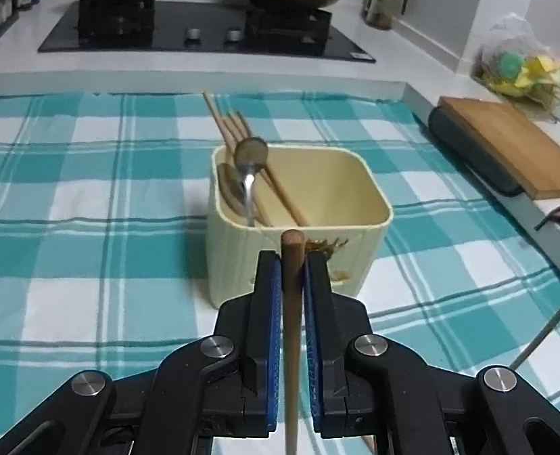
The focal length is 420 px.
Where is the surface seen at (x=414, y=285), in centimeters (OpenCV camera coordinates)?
(15.9, 7.3, 48.0)

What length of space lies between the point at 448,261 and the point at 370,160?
0.234m

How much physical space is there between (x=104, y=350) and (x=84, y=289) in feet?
0.250

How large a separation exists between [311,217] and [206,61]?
429mm

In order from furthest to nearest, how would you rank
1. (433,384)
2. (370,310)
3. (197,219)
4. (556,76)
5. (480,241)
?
(556,76), (480,241), (197,219), (370,310), (433,384)

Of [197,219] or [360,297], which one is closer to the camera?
[360,297]

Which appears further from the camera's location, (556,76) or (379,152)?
(556,76)

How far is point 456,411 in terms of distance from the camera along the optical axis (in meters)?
0.067

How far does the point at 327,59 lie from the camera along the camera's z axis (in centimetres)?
86.2

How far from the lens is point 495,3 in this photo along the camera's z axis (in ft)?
2.776

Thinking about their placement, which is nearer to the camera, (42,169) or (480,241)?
(42,169)

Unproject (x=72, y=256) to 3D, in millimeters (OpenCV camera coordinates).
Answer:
(-229, 40, 422)

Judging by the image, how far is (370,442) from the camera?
0.330 meters

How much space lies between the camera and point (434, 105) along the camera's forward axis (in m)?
0.768

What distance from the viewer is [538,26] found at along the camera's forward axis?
0.856 m

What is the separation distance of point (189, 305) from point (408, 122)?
24.32 inches

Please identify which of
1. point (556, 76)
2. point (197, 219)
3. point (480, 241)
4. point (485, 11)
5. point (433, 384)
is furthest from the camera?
point (485, 11)

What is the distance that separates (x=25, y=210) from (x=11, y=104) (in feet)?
0.981

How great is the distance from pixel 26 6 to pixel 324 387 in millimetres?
1222

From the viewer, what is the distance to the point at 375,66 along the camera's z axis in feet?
2.896

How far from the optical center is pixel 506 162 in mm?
598

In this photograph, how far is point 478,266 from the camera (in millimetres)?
518

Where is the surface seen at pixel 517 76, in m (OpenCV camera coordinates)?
(0.561, -0.333, 0.816)
